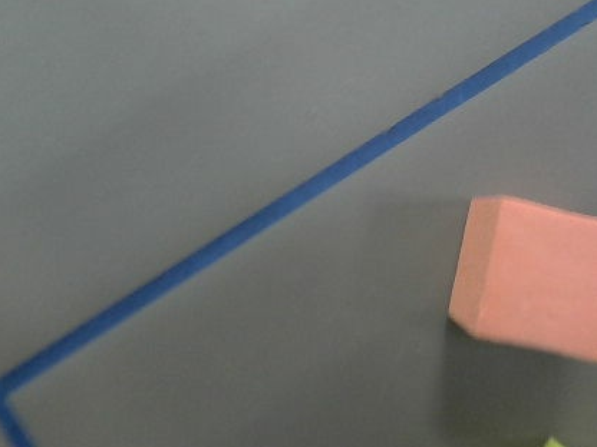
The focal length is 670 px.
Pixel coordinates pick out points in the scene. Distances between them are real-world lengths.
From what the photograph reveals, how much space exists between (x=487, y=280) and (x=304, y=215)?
100 mm

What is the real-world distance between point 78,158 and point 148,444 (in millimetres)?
147

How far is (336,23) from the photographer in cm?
33.9

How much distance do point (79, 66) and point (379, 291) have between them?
19.0 centimetres

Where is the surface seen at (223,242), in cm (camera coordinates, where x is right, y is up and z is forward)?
(-3.8, -1.0, 34.1)

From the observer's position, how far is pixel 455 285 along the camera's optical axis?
0.333 m

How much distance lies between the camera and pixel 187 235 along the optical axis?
0.341 metres

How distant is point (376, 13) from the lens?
0.339 metres

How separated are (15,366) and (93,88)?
0.144 meters

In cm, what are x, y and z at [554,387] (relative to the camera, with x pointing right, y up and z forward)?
(13.0, -8.4, 33.7)

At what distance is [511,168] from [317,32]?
122 mm

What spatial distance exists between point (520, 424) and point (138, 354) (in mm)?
195

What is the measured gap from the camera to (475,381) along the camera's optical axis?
338 mm

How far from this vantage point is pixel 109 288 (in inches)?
13.46

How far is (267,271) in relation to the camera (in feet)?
1.117

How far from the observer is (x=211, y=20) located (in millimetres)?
341

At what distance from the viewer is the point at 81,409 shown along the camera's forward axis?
34.2 cm

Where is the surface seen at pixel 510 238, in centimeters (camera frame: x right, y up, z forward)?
(9.0, -0.7, 28.1)
